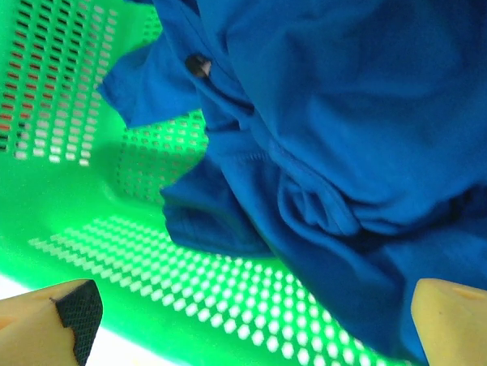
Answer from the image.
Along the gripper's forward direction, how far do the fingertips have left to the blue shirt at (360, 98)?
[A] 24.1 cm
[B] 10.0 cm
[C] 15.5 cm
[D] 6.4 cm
B
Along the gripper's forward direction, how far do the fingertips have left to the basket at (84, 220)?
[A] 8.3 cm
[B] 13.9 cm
B
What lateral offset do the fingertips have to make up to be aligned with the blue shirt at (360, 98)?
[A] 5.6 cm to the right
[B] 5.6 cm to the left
A
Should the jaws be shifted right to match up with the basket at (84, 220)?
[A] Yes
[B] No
B
